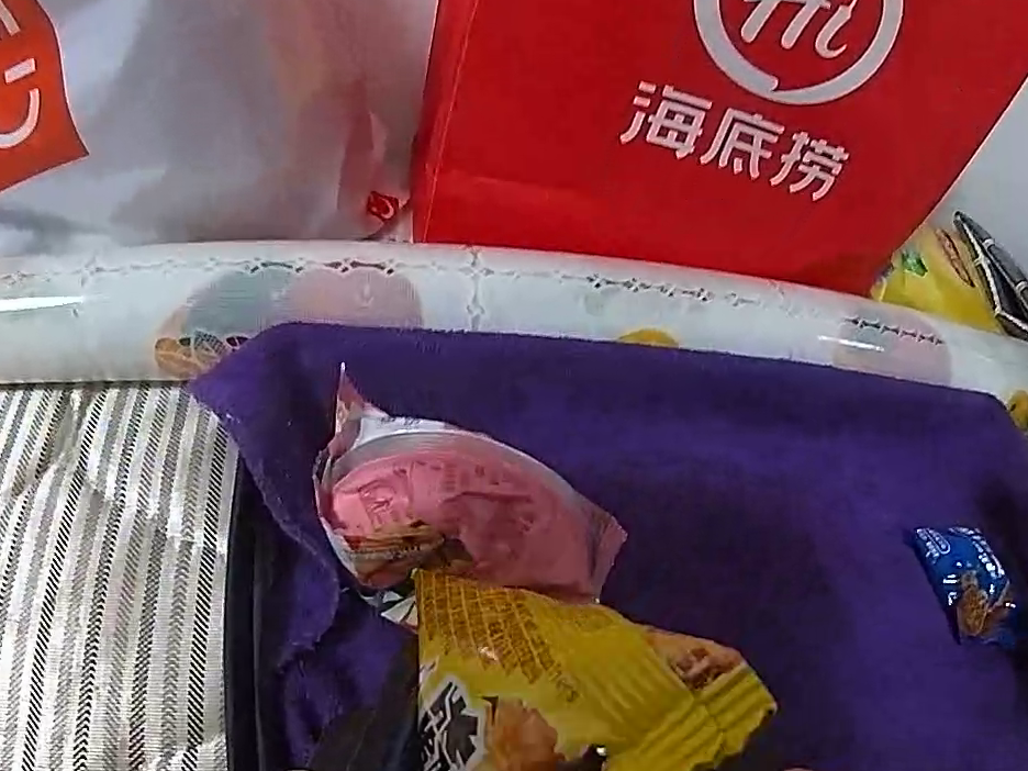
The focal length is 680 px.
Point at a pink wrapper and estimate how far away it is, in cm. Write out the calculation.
Position in the image: (412, 494)
Opposite edges: (319, 464), (601, 589)
Apparent size = √((601 − 319)² + (589 − 464)²) = 308 px
Real size ≈ 7.0 cm
Depth = focal length × real size / apparent size = 680 × 7.0 / 308 = 15.5 cm
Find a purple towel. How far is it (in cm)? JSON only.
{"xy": [766, 490], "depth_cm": 24.0}
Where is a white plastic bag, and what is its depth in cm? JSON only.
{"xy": [107, 93], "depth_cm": 13.5}
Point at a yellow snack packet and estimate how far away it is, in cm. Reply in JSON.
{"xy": [558, 718], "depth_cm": 7.7}
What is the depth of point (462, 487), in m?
0.146
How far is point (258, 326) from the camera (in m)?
0.180
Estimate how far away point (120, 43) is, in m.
0.125
